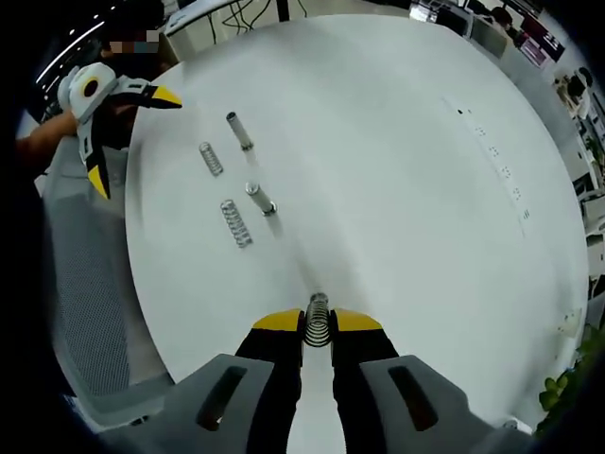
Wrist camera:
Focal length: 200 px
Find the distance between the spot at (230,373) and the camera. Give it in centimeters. 4.9
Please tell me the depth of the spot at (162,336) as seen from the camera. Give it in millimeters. 171
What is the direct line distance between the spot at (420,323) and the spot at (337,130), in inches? 9.4
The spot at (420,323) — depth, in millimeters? 168
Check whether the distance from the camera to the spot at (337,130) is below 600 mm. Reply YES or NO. YES
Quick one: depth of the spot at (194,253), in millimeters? 195
